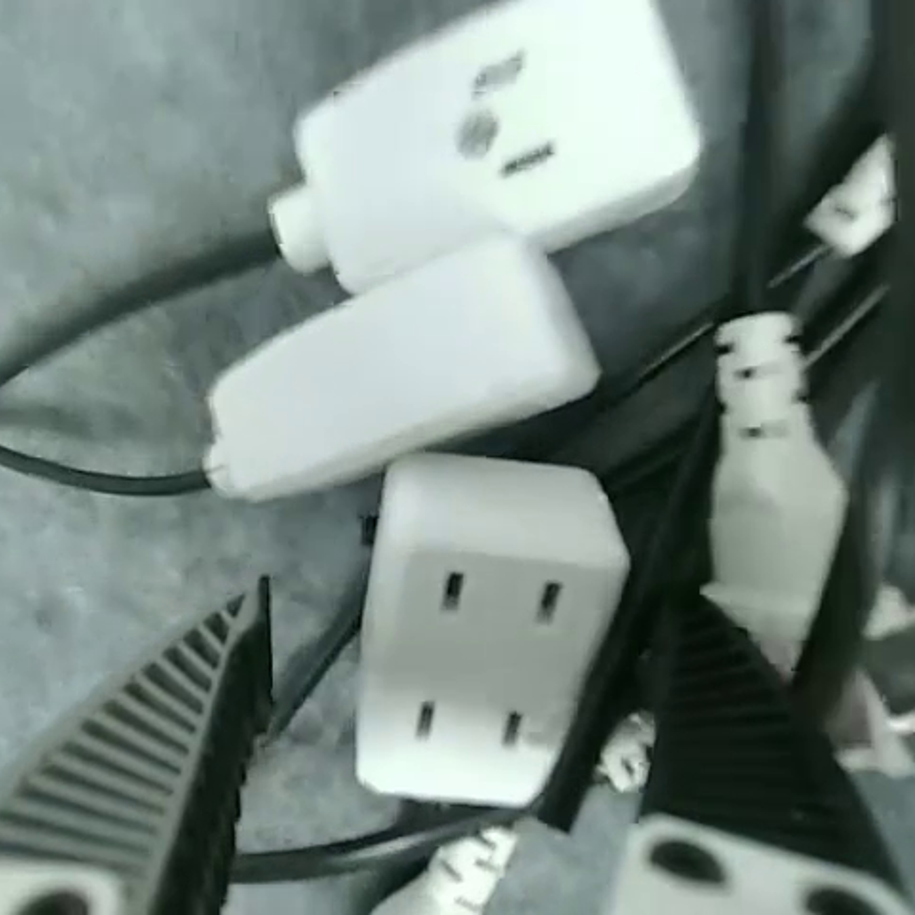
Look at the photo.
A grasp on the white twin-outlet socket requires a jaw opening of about 0.03m.
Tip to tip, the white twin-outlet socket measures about 0.05m.
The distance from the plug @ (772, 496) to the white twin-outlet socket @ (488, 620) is 0.04m.
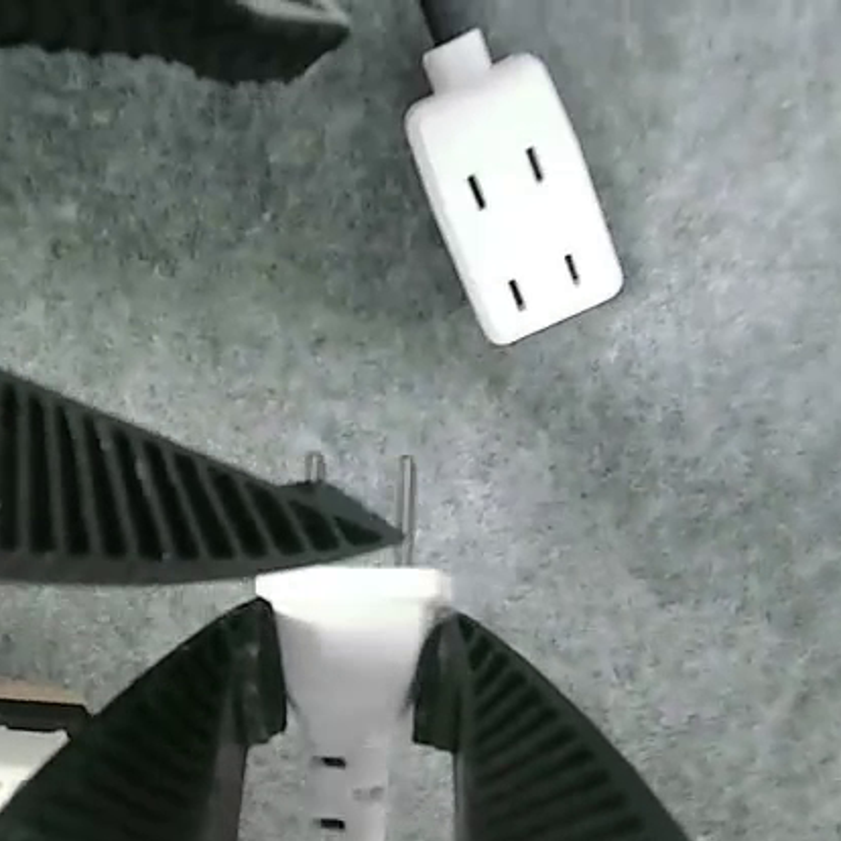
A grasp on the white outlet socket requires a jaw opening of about 0.03m.
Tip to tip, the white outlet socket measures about 0.06m.
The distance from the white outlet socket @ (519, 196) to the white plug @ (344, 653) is 0.10m.
